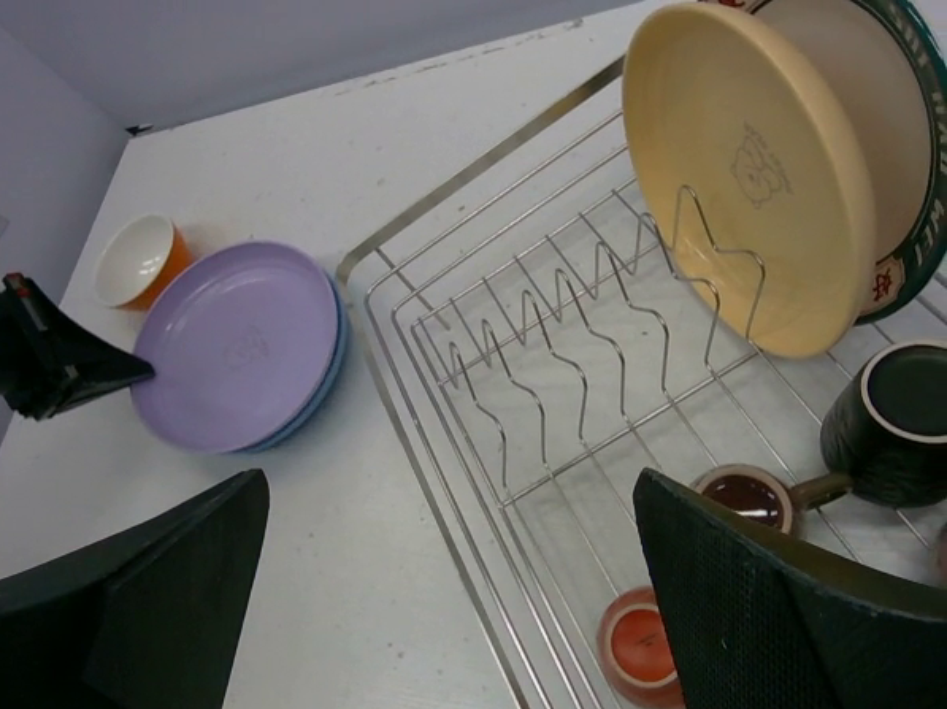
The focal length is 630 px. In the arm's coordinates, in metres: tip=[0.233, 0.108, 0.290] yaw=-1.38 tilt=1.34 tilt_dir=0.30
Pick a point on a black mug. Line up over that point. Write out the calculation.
Black mug: pixel (885, 427)
Spot straight below the gripper: (647, 594)
Gap right in the picture ≈ 0.125 m
Gap up in the picture ≈ 0.051 m
Picture right, in the arm's axes = (cos(yaw), sin(yaw)) = (cos(-1.38), sin(-1.38)) = (0.190, -0.982)
Picture up, in the arm's axes = (-sin(yaw), cos(yaw)) = (0.982, 0.190)
Move = gap right × picture right + gap up × picture up = 0.125 × (0.190, -0.982) + 0.051 × (0.982, 0.190) = (0.074, -0.113) m
Goal = tip + move = (0.233, 0.108) + (0.074, -0.113) = (0.307, -0.005) m
Distance to move = √(0.074² + (-0.113)²) = 0.135 m
Already lined up (within 0.02 m)? 0.135 ≥ 0.02, so no
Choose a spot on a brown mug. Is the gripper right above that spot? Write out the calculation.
Brown mug: pixel (747, 490)
Spot straight below the gripper: (647, 594)
Gap right in the picture ≈ 0.066 m
Gap up in the picture ≈ 0.029 m
Picture right, in the arm's axes = (cos(yaw), sin(yaw)) = (cos(-1.38), sin(-1.38)) = (0.190, -0.982)
Picture up, in the arm's axes = (-sin(yaw), cos(yaw)) = (0.982, 0.190)
Move = gap right × picture right + gap up × picture up = 0.066 × (0.190, -0.982) + 0.029 × (0.982, 0.190) = (0.041, -0.059) m
Goal = tip + move = (0.233, 0.108) + (0.041, -0.059) = (0.274, 0.049) m
Distance to move = √(0.041² + (-0.059)²) = 0.072 m
Lined up (within 0.02 m)? 0.072 ≥ 0.02, so no
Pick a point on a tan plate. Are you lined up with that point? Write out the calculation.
Tan plate: pixel (733, 118)
Spot straight below the gripper: (647, 594)
Gap right in the picture ≈ 0.097 m
Gap up in the picture ≈ 0.221 m
Picture right, in the arm's axes = (cos(yaw), sin(yaw)) = (cos(-1.38), sin(-1.38)) = (0.190, -0.982)
Picture up, in the arm's axes = (-sin(yaw), cos(yaw)) = (0.982, 0.190)
Move = gap right × picture right + gap up × picture up = 0.097 × (0.190, -0.982) + 0.221 × (0.982, 0.190) = (0.235, -0.053) m
Goal = tip + move = (0.233, 0.108) + (0.235, -0.053) = (0.468, 0.055) m
Distance to move = √(0.235² + (-0.053)²) = 0.241 m
Lined up (within 0.02 m)? 0.241 ≥ 0.02, so no
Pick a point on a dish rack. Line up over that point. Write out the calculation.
Dish rack: pixel (551, 364)
Spot straight below the gripper: (647, 594)
Gap right in the picture ≈ -0.048 m
Gap up in the picture ≈ 0.166 m
Picture right, in the arm's axes = (cos(yaw), sin(yaw)) = (cos(-1.38), sin(-1.38)) = (0.190, -0.982)
Picture up, in the arm's axes = (-sin(yaw), cos(yaw)) = (0.982, 0.190)
Move = gap right × picture right + gap up × picture up = -0.048 × (0.190, -0.982) + 0.166 × (0.982, 0.190) = (0.154, 0.079) m
Goal = tip + move = (0.233, 0.108) + (0.154, 0.079) = (0.387, 0.187) m
Distance to move = √(0.154² + 0.079²) = 0.173 m
Already lined up (within 0.02 m)? 0.173 ≥ 0.02, so no
